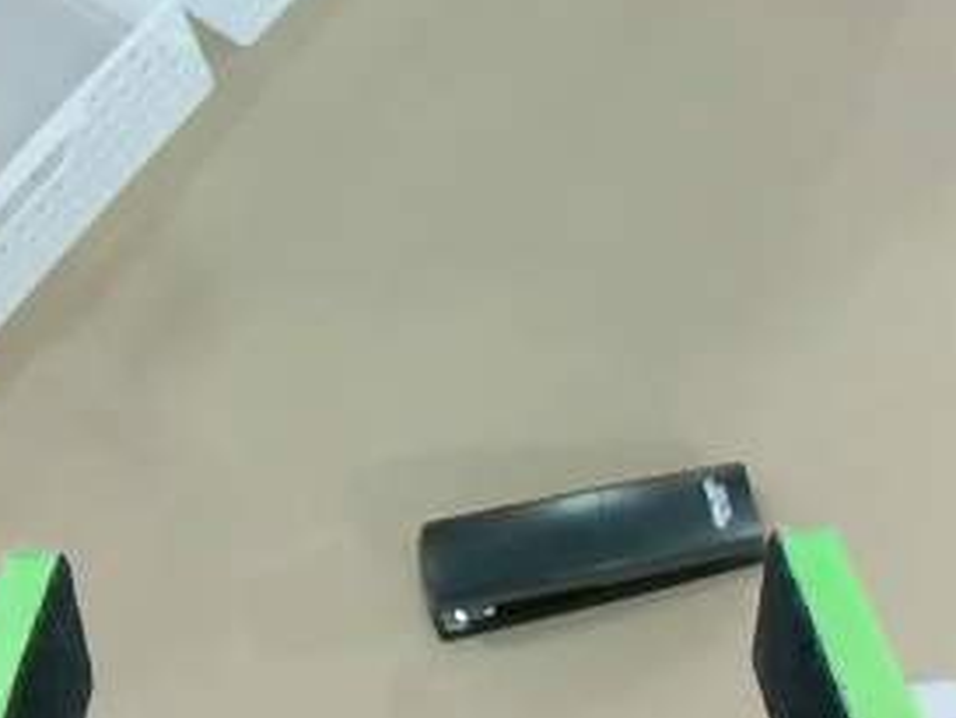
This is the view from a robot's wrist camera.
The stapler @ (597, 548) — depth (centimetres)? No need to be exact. Around 40 centimetres.
